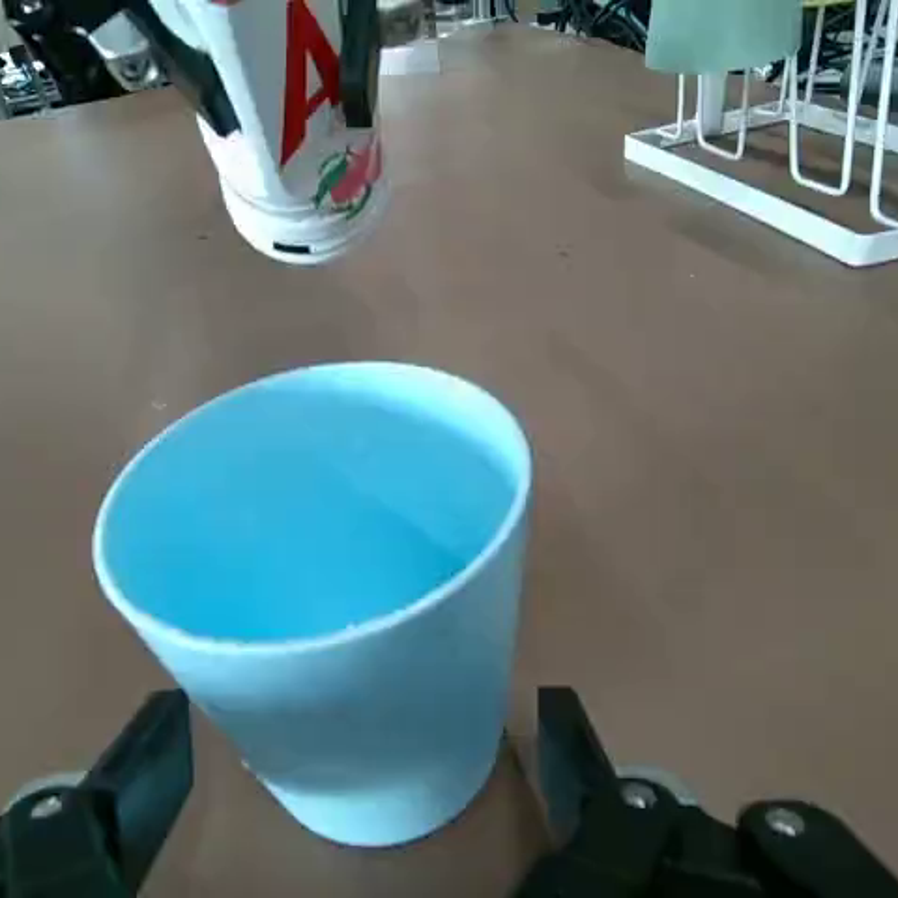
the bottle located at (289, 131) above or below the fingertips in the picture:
Above.
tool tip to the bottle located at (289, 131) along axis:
4.5 cm.
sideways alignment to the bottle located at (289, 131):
Left by 2.2 cm.
